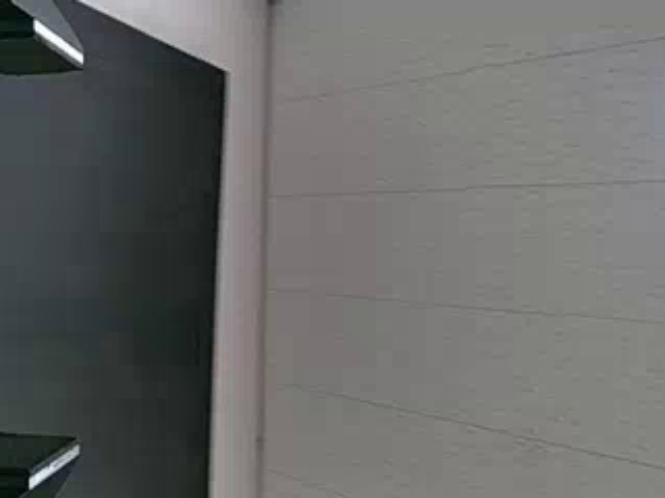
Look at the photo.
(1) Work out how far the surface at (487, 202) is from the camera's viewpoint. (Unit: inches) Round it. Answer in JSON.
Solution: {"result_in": 44}
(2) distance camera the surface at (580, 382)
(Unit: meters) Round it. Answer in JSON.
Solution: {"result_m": 1.03}
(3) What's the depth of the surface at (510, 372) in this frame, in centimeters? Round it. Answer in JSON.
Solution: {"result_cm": 110}
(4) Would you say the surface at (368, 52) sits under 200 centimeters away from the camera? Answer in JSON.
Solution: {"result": true}
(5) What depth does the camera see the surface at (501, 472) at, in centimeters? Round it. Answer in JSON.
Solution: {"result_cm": 111}
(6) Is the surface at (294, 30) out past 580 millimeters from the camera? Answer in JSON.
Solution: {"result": true}
